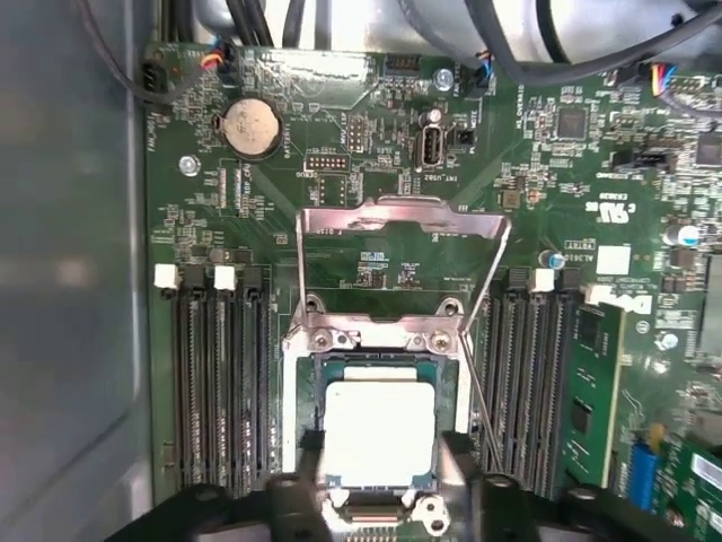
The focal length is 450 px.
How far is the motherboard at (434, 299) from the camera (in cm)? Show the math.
Actual size: about 14.9 cm
Endpoints: (432, 58), (436, 435)
Size in the image = sqrt((436 - 432)^2 + (435 - 58)^2) = 377 px
Depth = focal length * actual size / size in the image = 450 * 14.9 / 377 = 17.8 cm
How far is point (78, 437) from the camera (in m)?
0.133
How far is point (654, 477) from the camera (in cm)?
18.2
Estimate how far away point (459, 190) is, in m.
0.175
